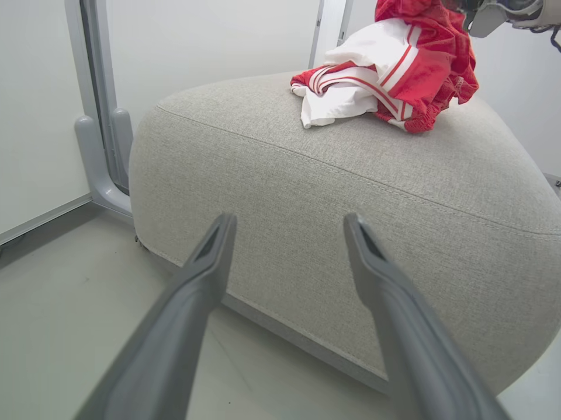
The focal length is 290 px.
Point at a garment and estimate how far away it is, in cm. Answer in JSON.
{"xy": [394, 73], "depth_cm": 29.2}
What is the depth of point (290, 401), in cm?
40.2
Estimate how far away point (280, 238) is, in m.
0.314
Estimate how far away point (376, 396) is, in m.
0.418
